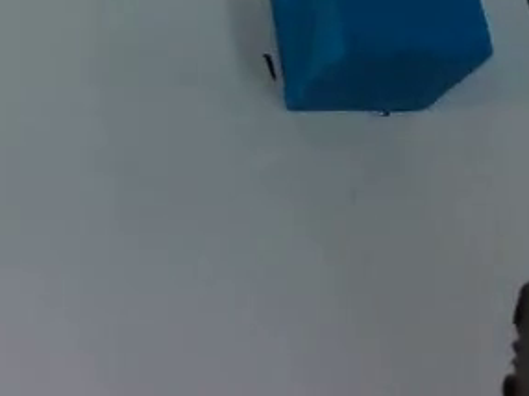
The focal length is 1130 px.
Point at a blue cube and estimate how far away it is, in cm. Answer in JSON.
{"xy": [380, 15], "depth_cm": 34.9}
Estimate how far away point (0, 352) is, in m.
0.323
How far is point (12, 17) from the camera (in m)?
0.377
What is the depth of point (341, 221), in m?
0.370
